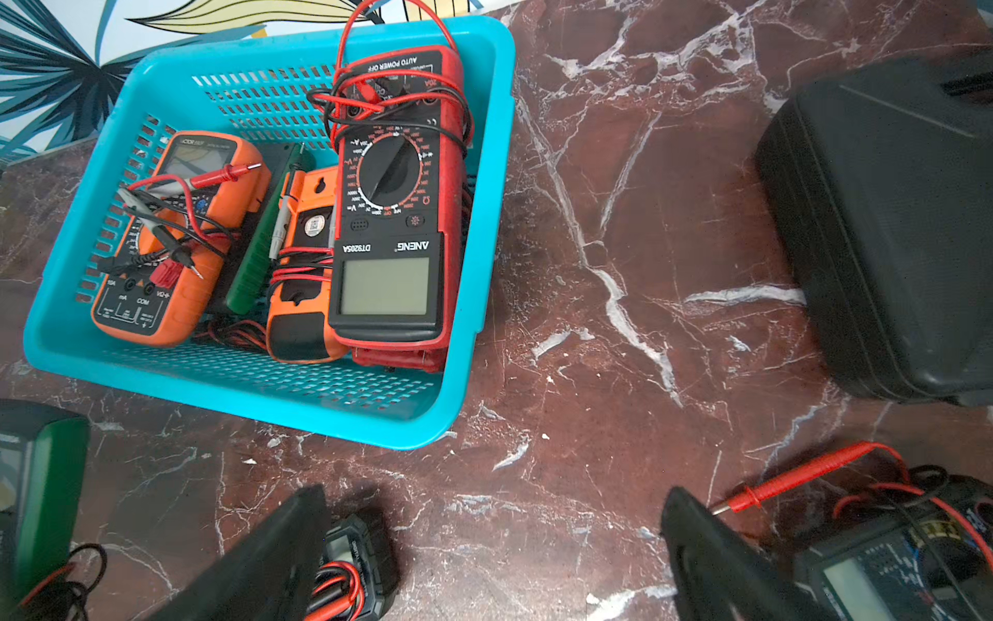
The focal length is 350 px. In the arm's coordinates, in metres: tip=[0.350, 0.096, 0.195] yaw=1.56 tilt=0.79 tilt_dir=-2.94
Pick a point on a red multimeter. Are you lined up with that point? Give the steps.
Red multimeter: pixel (401, 166)
Where the gripper would land, going straight down: (539, 454)
Offset right in the image ≈ -0.076 m
Offset up in the image ≈ 0.168 m
Image right, in the arm's axes = (cos(yaw), sin(yaw)) = (cos(1.56), sin(1.56)) = (0.011, 1.000)
Image up, in the arm's axes = (-sin(yaw), cos(yaw)) = (-1.000, 0.011)
Move = offset right × image right + offset up × image up = -0.076 × (0.011, 1.000) + 0.168 × (-1.000, 0.011) = (-0.169, -0.074) m
Goal = tip + move = (0.350, 0.096) + (-0.169, -0.074) = (0.181, 0.022) m
Length of the move = √((-0.169)² + (-0.074)²) = 0.184 m
Lined up (within 0.02 m)? 0.184 ≥ 0.02, so no
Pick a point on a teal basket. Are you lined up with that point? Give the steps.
Teal basket: pixel (236, 87)
Where the gripper would land, going straight down: (539, 454)
Offset right in the image ≈ -0.257 m
Offset up in the image ≈ 0.288 m
Image right, in the arm's axes = (cos(yaw), sin(yaw)) = (cos(1.56), sin(1.56)) = (0.011, 1.000)
Image up, in the arm's axes = (-sin(yaw), cos(yaw)) = (-1.000, 0.011)
Move = offset right × image right + offset up × image up = -0.257 × (0.011, 1.000) + 0.288 × (-1.000, 0.011) = (-0.291, -0.254) m
Goal = tip + move = (0.350, 0.096) + (-0.291, -0.254) = (0.059, -0.158) m
Length of the move = √((-0.291)² + (-0.254)²) = 0.386 m
Lined up (within 0.02 m)? 0.386 ≥ 0.02, so no
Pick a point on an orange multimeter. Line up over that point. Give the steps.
Orange multimeter: pixel (301, 339)
Where the gripper would land, going straight down: (539, 454)
Offset right in the image ≈ -0.182 m
Offset up in the image ≈ 0.078 m
Image right, in the arm's axes = (cos(yaw), sin(yaw)) = (cos(1.56), sin(1.56)) = (0.011, 1.000)
Image up, in the arm's axes = (-sin(yaw), cos(yaw)) = (-1.000, 0.011)
Move = offset right × image right + offset up × image up = -0.182 × (0.011, 1.000) + 0.078 × (-1.000, 0.011) = (-0.080, -0.181) m
Goal = tip + move = (0.350, 0.096) + (-0.080, -0.181) = (0.270, -0.085) m
Length of the move = √((-0.080)² + (-0.181)²) = 0.198 m
Lined up before the move (within 0.02 m)? 0.198 ≥ 0.02, so no
